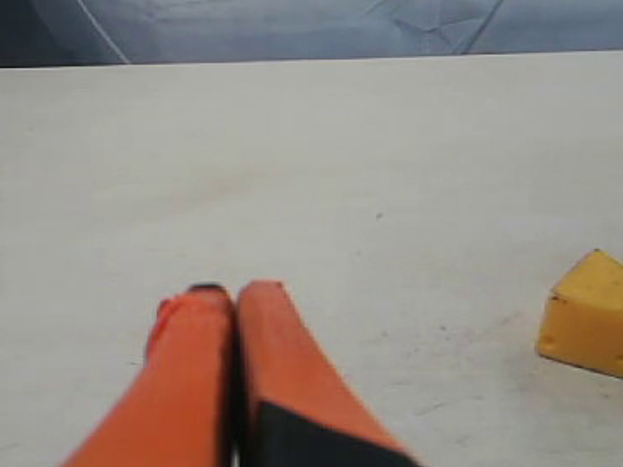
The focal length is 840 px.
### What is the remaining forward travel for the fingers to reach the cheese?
20.5 centimetres in the pointing direction.

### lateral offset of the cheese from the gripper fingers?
From here, 16.0 centimetres right.

